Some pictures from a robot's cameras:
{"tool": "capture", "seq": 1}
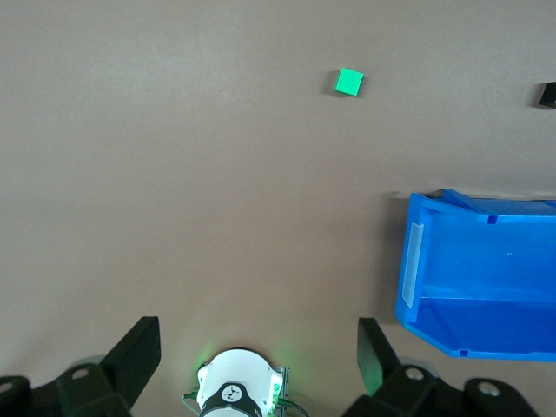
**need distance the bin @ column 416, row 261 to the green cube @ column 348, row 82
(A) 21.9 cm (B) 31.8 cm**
(B) 31.8 cm

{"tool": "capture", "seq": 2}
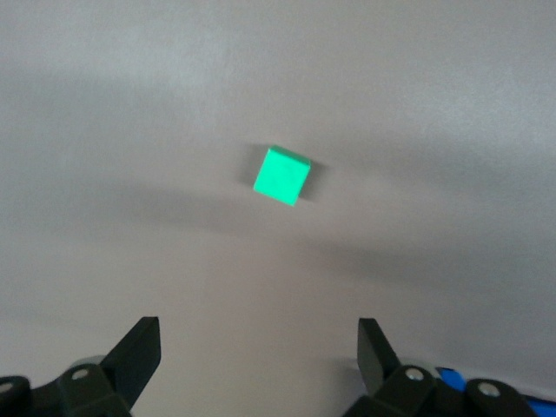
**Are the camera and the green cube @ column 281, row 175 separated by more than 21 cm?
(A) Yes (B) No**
(A) Yes

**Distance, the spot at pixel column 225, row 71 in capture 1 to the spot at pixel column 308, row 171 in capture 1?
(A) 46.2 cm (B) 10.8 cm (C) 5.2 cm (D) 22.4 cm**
(D) 22.4 cm

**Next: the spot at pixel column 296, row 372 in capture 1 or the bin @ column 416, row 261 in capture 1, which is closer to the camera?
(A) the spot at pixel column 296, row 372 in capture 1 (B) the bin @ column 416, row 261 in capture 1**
(B) the bin @ column 416, row 261 in capture 1

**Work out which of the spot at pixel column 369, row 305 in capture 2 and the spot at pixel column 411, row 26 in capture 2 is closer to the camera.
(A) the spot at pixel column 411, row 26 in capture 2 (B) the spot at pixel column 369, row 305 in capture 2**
(A) the spot at pixel column 411, row 26 in capture 2

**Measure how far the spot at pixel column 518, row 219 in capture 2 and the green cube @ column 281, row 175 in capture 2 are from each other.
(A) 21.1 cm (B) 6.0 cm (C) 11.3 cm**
(A) 21.1 cm

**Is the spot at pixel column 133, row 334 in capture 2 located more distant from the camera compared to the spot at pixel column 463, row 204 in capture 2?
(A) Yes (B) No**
(B) No

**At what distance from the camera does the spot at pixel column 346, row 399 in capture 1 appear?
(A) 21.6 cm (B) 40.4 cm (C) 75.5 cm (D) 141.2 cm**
(C) 75.5 cm

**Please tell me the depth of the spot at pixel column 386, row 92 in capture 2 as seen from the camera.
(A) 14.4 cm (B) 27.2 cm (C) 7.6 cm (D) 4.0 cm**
(B) 27.2 cm

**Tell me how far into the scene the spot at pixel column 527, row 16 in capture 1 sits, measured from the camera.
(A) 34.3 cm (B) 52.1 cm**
(B) 52.1 cm

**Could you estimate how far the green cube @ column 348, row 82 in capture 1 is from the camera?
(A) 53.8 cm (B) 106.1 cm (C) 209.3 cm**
(A) 53.8 cm

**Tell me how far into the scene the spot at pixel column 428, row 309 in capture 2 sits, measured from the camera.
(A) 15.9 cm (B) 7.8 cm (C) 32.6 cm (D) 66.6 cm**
(C) 32.6 cm

